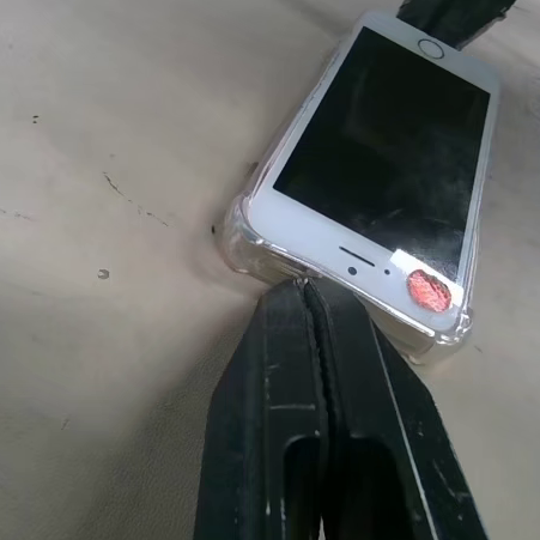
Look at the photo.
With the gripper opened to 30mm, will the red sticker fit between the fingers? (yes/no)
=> yes
